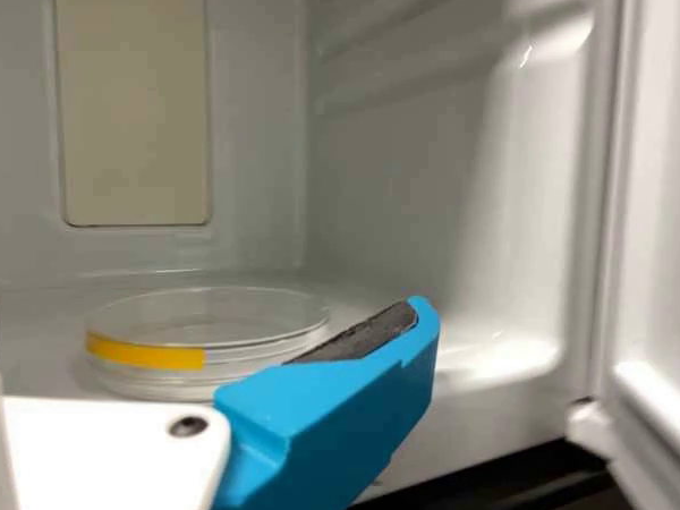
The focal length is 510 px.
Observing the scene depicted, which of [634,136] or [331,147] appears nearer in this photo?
[634,136]

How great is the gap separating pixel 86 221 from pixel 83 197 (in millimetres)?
16

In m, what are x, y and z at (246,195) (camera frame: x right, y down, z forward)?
(-0.071, -0.045, 0.387)

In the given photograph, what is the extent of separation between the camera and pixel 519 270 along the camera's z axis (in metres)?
0.227

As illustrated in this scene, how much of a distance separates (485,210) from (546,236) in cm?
3.7

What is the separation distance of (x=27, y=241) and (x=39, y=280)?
2.7cm

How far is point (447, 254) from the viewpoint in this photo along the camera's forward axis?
0.894ft

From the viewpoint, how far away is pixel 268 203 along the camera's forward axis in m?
0.395

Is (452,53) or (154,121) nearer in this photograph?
(452,53)

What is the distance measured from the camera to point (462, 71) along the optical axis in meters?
0.246

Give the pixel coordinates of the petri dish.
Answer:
(228,360)

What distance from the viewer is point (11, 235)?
33.6 cm

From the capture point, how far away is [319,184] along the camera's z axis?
39.0cm

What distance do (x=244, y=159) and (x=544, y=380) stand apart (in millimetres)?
263

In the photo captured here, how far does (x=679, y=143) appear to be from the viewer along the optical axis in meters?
0.172

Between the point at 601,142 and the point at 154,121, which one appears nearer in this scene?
the point at 601,142

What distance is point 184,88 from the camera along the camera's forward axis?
0.352 metres

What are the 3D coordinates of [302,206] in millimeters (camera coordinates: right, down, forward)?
(-30, -38, 406)
